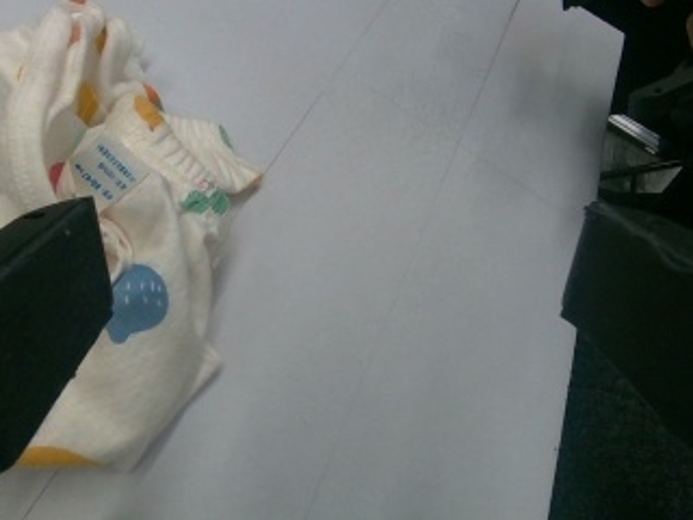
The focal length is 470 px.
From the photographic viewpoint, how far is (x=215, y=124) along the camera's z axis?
235mm

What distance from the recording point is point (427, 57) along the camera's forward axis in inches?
13.55

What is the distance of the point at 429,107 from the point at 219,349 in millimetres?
217

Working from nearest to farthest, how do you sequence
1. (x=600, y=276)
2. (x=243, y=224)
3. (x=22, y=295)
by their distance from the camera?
(x=22, y=295), (x=600, y=276), (x=243, y=224)

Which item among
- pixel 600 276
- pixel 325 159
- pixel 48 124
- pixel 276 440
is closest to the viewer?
pixel 600 276

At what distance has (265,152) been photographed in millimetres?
256

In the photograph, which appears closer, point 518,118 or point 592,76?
point 518,118

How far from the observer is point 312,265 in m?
0.238

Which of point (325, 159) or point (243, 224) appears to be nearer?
point (243, 224)

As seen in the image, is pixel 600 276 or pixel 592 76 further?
pixel 592 76

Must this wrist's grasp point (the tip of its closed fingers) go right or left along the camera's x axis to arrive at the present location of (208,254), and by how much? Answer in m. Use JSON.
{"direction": "left", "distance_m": 0.050}

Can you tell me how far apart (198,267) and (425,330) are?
0.411 feet

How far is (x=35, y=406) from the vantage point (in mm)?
65

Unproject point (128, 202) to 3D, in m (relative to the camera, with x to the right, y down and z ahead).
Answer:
(-0.077, -0.020, 0.160)

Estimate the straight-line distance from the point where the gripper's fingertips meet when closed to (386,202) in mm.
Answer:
170

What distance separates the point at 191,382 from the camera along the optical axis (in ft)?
0.594

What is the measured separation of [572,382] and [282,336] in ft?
0.545

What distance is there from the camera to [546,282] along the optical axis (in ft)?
0.964

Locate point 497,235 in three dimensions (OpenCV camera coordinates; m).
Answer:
(0.091, -0.015, 0.295)

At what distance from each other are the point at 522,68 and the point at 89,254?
0.384 meters

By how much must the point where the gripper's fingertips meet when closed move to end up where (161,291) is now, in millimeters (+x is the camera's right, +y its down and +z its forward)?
(-59, 15, 49)

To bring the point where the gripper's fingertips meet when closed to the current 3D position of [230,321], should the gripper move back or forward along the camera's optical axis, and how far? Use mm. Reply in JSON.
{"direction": "forward", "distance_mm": 102}

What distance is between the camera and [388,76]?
0.320 m

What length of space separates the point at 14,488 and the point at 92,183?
0.111m

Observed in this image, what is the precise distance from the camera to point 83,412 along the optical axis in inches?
5.93

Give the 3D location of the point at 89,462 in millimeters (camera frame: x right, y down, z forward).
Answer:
(-86, 68, 150)

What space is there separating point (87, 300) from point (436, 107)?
290 mm
